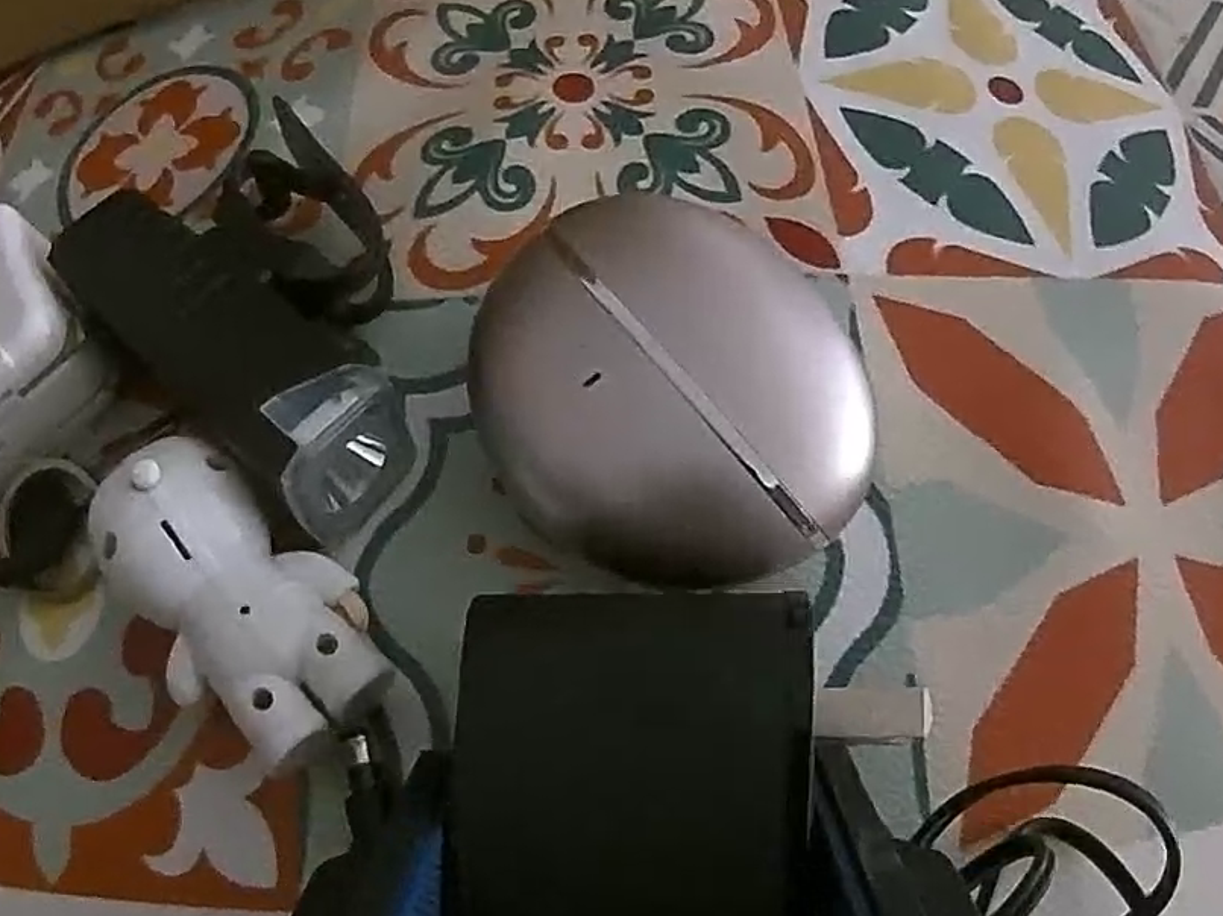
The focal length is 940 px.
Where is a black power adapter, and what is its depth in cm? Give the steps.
Position in the image: (627, 793)
Edges: (446, 806), (807, 815)
Apparent size = √((807 - 446)² + (815 - 806)²) = 361 px
Real size ≈ 4.0 cm
Depth = focal length × real size / apparent size = 940 × 4.0 / 361 = 10.4 cm
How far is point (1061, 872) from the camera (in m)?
0.12
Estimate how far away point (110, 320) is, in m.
0.13
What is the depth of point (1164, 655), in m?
0.13
